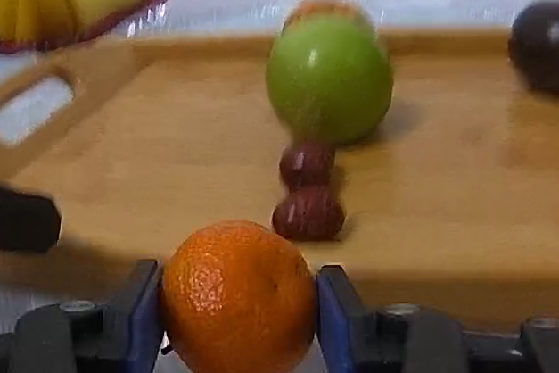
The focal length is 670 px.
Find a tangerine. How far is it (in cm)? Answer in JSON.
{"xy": [236, 290], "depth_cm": 12.3}
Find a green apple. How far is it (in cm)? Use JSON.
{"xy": [330, 73], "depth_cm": 28.2}
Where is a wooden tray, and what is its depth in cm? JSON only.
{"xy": [469, 202], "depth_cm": 24.4}
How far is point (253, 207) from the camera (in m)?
0.263
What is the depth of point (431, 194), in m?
0.253
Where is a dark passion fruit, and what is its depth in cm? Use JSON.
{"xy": [553, 32], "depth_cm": 30.8}
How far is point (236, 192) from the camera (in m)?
0.278
